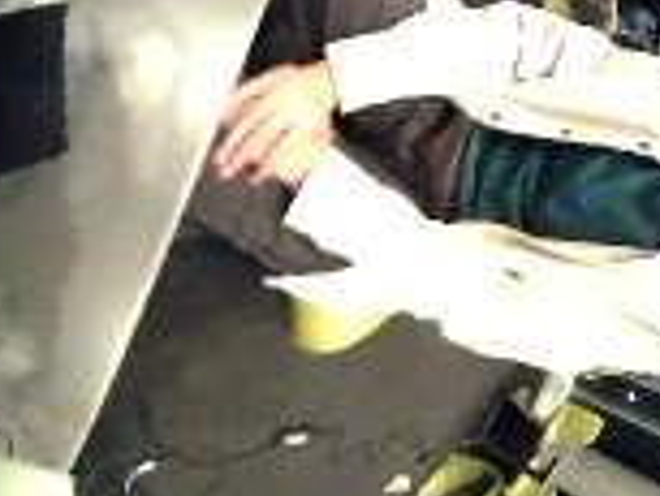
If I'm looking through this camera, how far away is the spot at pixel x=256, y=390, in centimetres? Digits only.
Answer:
110.2
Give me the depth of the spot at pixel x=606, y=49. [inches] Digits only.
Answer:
11.5
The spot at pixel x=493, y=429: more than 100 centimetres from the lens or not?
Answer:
yep
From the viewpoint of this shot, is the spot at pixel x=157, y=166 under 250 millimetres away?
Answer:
yep
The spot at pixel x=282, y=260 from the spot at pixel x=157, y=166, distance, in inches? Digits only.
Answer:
9.9
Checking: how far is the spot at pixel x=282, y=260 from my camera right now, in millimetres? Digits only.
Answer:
395
